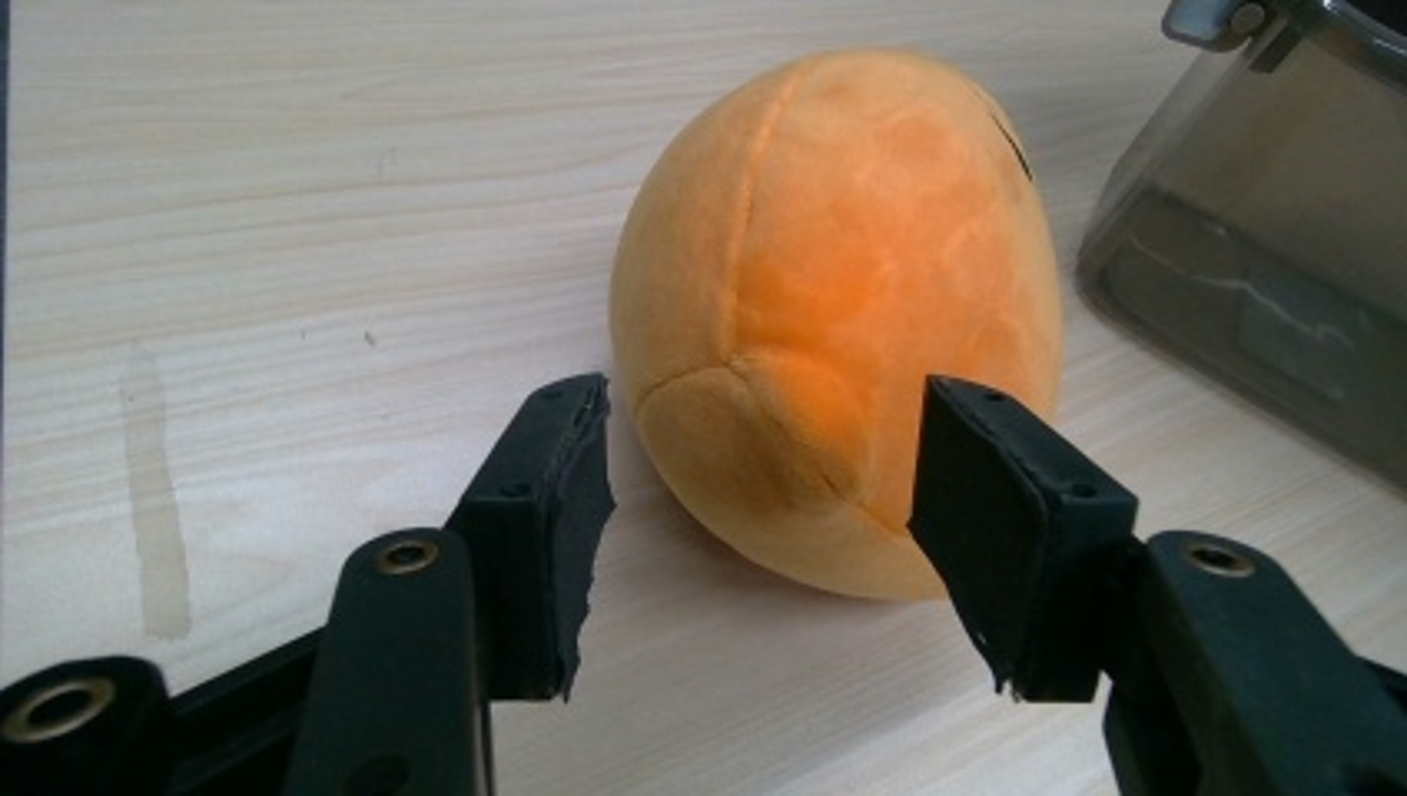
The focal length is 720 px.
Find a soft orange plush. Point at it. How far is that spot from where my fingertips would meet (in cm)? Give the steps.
Where the fingertips would meet: pixel (764, 446), depth ≈ 11.4 cm
Soft orange plush: pixel (837, 260), depth ≈ 13.4 cm
Forward = object depth - fingertip depth = 13.4 - 11.4 = 2.0 cm
Right of the fingertips ≈ 1.5 cm
Down from the fingertips ≈ -3.3 cm
Total distance = sqrt(forward^2 + right^2 + down^2) = sqrt(2.0^2 + 1.5^2 + (-3.3)^2) = 4.1 cm
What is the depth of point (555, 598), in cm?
7.8
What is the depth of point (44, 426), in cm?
18.8
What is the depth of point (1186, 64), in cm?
45.8
